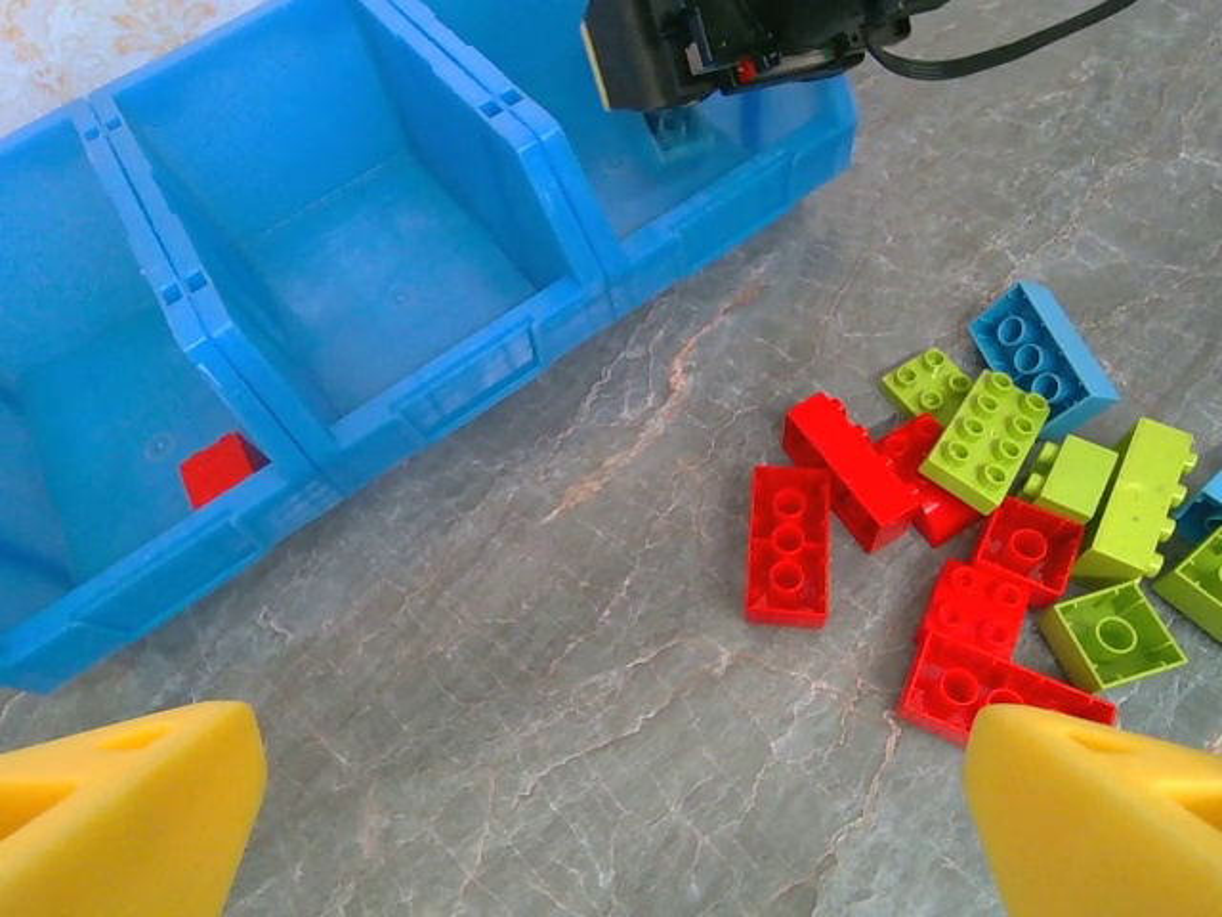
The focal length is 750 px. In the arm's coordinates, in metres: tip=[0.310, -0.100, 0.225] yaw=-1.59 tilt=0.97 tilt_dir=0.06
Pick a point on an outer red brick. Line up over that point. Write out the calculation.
Outer red brick: pixel (787, 545)
Where the gripper would land: (687, 837)
Offset right in the picture: about 0.048 m
Offset up in the picture: about 0.107 m
Picture right, in the arm's axes = (cos(yaw), sin(yaw)) = (cos(-1.59), sin(-1.59)) = (-0.019, -1.000)
Picture up, in the arm's axes = (-sin(yaw), cos(yaw)) = (1.000, -0.019)
Move = offset right * picture right + offset up * picture up = 0.048 * (-0.019, -1.000) + 0.107 * (1.000, -0.019) = (0.106, -0.050) m
Goal = tip + move = (0.310, -0.100) + (0.106, -0.050) = (0.416, -0.150) m
Length of the move = sqrt(0.106^2 + (-0.050)^2) = 0.117 m
Lined up before the move (within 0.02 m)? 0.117 >= 0.02, so no
